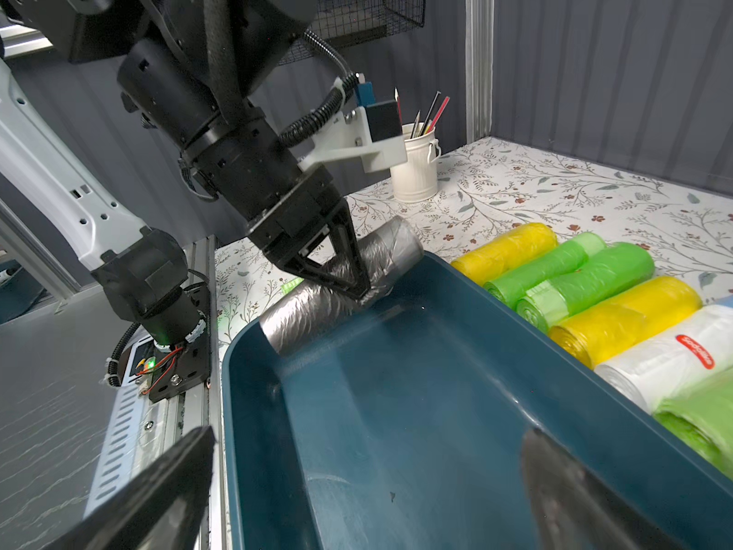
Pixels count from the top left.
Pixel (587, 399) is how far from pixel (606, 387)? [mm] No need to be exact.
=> 16
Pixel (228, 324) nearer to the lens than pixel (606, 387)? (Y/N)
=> N
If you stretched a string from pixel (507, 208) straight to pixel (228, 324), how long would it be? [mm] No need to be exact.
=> 482
